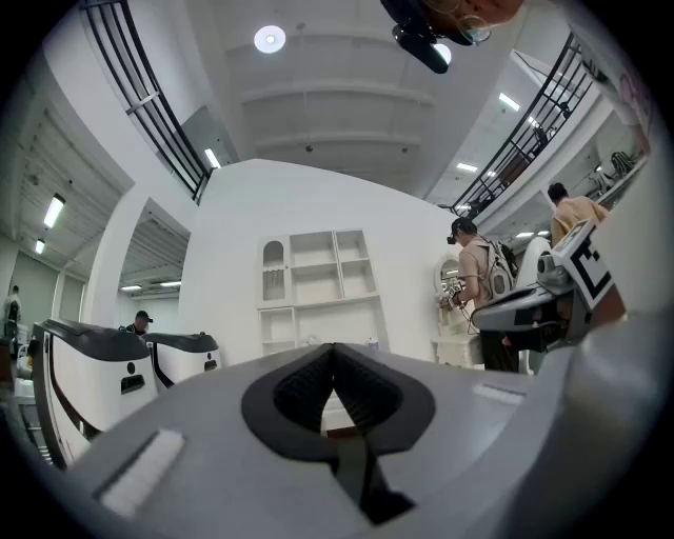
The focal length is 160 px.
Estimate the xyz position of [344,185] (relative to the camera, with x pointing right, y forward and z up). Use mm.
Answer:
(162, 2062, 1128)

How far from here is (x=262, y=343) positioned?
1.077 meters

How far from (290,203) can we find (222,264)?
108.0cm

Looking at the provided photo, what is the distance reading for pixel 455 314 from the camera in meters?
1.320

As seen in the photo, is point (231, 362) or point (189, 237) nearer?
point (231, 362)

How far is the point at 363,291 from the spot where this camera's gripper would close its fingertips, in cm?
144.1

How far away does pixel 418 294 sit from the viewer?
1534mm

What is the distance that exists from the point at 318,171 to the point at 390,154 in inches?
141.34

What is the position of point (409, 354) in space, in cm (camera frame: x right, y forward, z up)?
(71.6, 130.4, -82.7)

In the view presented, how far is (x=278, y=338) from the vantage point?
1318 mm

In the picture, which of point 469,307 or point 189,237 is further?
point 189,237

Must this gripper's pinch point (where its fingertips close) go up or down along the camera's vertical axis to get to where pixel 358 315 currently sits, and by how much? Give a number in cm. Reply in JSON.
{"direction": "down", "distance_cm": 39.7}

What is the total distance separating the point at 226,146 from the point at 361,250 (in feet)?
13.705

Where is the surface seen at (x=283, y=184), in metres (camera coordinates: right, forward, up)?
(-0.687, 2.017, 1.145)

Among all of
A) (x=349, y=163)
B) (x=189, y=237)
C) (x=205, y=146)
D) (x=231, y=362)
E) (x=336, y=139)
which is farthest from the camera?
(x=349, y=163)

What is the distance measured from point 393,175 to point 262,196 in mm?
4598

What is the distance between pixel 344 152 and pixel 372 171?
1089 mm

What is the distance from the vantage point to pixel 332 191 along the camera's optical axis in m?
2.007

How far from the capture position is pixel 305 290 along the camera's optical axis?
58.43 inches

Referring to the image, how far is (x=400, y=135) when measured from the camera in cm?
365.8

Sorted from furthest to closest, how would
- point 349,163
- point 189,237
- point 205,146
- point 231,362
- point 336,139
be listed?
point 349,163
point 336,139
point 205,146
point 189,237
point 231,362

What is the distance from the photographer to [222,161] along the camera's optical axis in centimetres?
317.2

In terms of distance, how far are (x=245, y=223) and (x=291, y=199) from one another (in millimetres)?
641

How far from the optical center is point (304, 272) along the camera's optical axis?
1.443 meters

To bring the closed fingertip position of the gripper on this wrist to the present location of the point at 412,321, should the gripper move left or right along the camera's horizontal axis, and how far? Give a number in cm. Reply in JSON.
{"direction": "right", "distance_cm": 77.1}

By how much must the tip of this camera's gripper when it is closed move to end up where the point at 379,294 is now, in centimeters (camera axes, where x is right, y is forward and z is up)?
(36.9, 114.2, -17.1)
